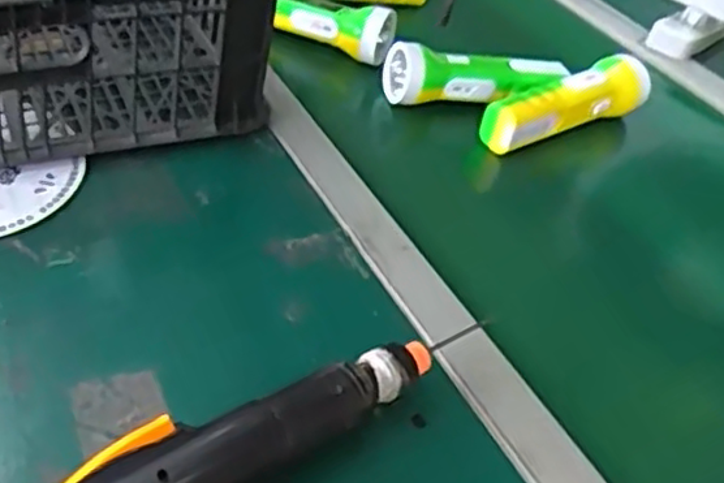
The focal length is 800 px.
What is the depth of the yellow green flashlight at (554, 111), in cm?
71.8
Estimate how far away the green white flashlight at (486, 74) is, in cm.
73.2
